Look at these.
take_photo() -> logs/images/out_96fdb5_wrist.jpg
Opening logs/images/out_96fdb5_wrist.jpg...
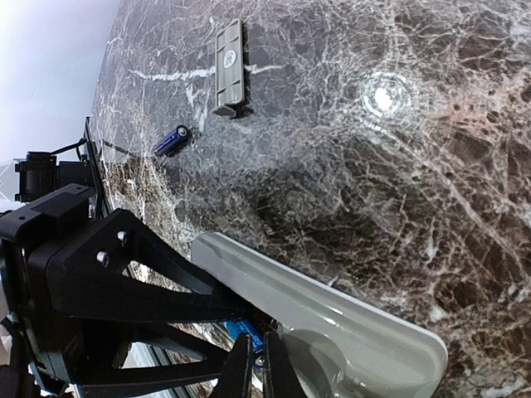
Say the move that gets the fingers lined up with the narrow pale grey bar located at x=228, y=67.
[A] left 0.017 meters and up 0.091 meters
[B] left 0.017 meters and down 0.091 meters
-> A
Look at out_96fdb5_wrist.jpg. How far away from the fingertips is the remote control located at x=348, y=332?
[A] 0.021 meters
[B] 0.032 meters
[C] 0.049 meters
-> B
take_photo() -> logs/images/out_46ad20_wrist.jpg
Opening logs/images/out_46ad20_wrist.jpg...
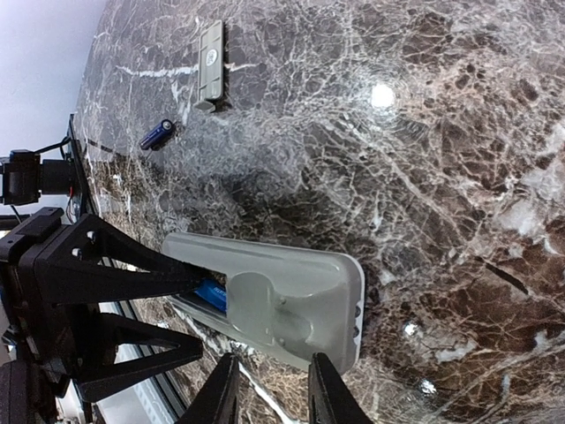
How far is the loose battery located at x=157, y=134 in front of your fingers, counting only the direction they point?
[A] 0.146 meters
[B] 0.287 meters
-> A
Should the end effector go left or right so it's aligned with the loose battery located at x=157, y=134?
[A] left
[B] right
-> A
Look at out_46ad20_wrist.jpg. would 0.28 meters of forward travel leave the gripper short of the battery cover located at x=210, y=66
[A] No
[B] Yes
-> A
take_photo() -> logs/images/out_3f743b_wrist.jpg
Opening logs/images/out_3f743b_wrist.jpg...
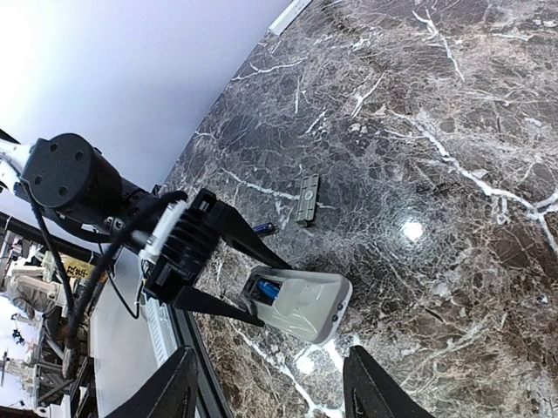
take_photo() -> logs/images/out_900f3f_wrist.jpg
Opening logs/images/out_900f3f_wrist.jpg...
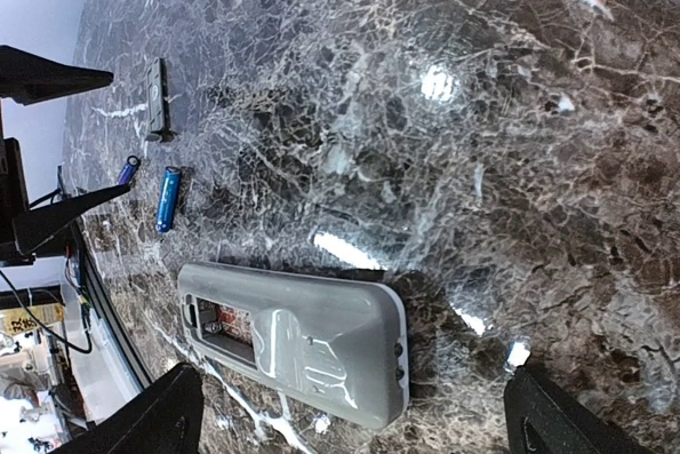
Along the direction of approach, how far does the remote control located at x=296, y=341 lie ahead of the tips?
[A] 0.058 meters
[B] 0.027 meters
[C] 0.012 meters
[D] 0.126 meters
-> B
